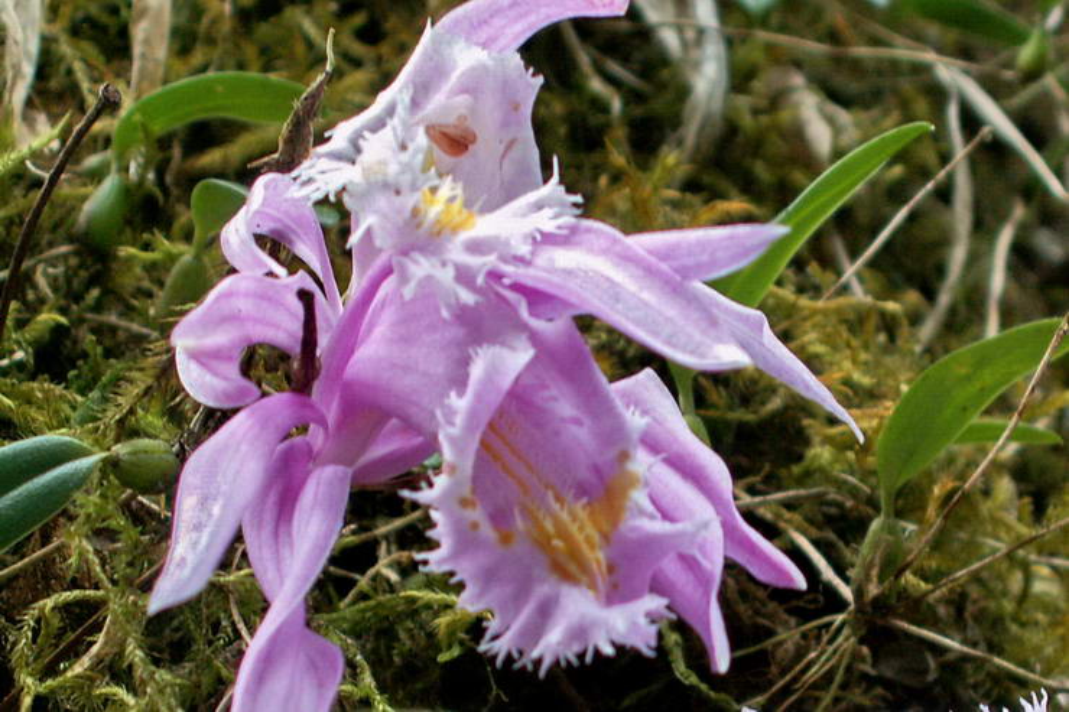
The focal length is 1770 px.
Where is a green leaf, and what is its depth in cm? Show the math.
Position in the image: (816, 211)
Edge pixels: (727, 295), (923, 122)
Apparent size = sqrt((923 - 727)^2 + (295 - 122)^2) = 261 px
Physical size: about 3.7 cm
Depth = focal length * physical size / apparent size = 1770 * 3.7 / 261 = 25.1 cm
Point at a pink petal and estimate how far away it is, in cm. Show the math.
Position in the image: (548, 506)
Edge pixels: (513, 353), (580, 656)
Apparent size = sqrt((580 - 513)^2 + (656 - 353)^2) = 310 px
Physical size: about 3.2 cm
Depth = focal length * physical size / apparent size = 1770 * 3.2 / 310 = 18.3 cm
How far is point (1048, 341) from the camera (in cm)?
25.5
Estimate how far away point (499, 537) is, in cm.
18.4
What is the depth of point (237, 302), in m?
0.20
